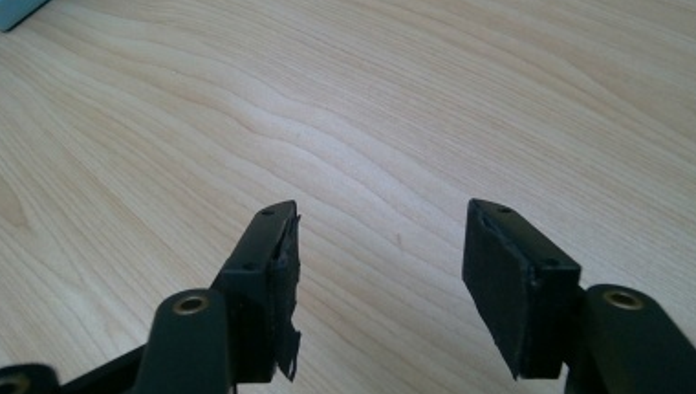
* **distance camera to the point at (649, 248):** 6.4 in
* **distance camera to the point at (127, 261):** 7.1 in
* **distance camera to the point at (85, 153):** 8.3 in
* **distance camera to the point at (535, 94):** 8.0 in
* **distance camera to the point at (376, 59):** 8.8 in
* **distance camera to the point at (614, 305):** 2.6 in
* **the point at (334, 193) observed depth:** 7.4 in
